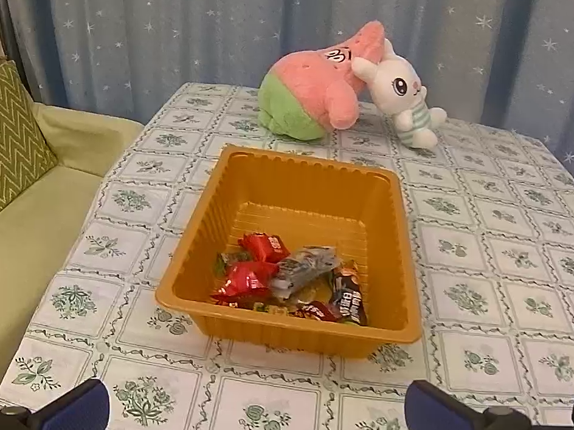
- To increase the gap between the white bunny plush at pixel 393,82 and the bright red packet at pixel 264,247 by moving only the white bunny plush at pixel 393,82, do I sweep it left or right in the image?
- Right.
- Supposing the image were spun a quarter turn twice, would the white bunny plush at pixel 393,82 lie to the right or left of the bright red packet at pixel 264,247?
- Left.
